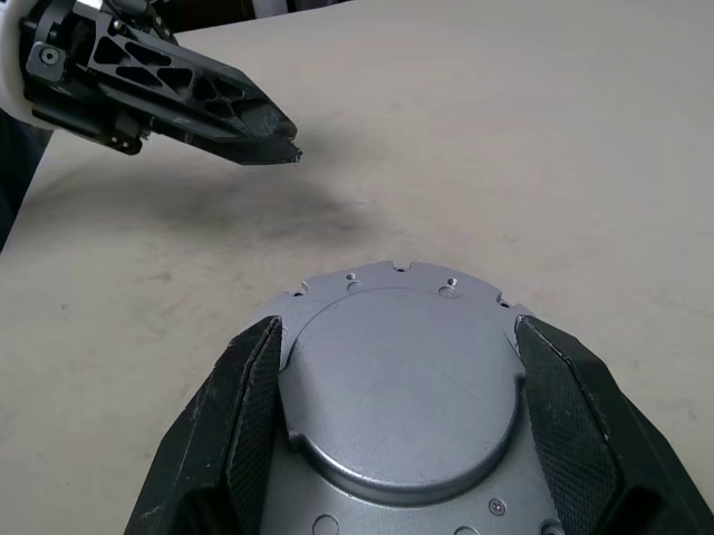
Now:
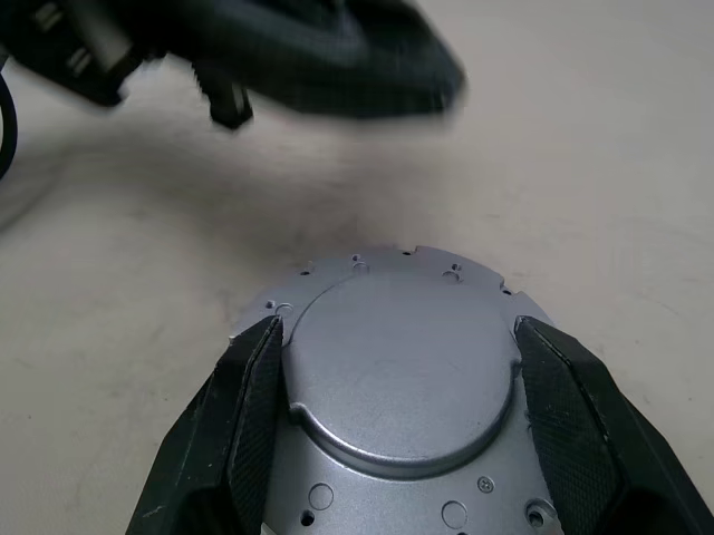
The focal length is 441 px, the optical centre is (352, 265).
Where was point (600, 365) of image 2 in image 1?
on the gripper
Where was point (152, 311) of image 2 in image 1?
hidden
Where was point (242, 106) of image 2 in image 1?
moved
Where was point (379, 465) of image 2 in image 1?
moved
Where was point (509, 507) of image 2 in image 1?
moved
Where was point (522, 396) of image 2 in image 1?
on the gripper
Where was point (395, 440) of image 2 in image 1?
moved
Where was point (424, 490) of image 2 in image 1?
moved
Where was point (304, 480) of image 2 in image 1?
moved
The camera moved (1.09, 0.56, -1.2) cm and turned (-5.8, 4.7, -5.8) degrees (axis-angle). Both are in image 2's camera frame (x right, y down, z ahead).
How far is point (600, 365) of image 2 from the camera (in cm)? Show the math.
Match in image 1: it moves with the camera, so can't triangulate
Estimated depth: about 7.9 cm
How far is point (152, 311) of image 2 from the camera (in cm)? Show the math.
Match in image 1: hidden, so can't triangulate
Estimated depth: about 16.1 cm
